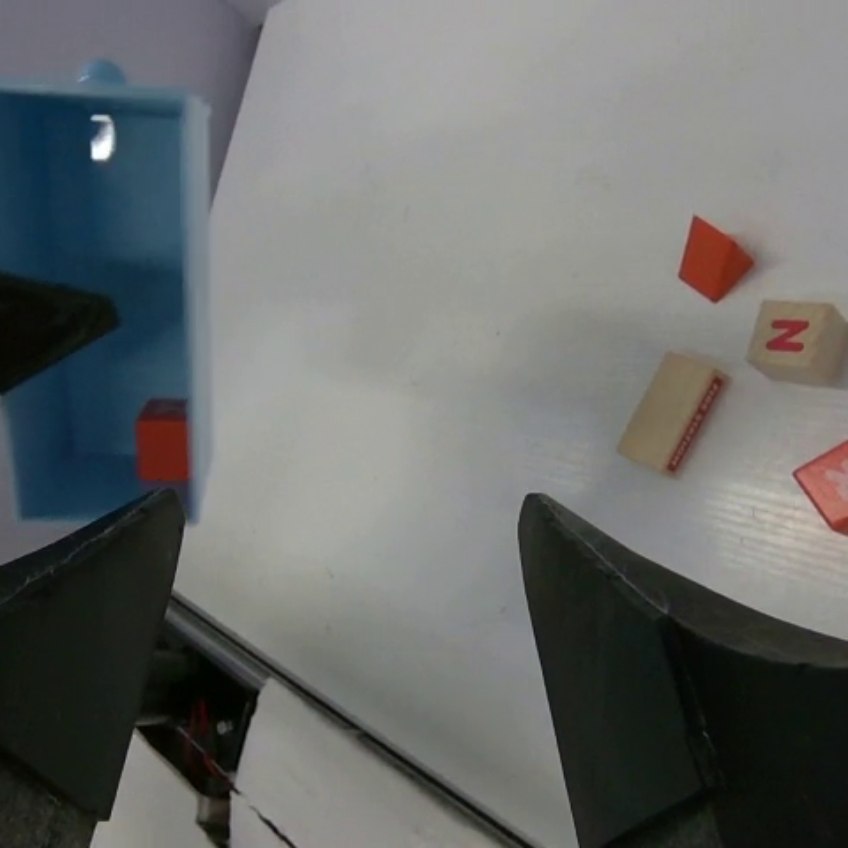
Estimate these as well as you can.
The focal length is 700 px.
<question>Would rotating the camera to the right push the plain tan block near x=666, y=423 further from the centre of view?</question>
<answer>no</answer>
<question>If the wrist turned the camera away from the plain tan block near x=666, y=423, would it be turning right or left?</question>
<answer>left</answer>
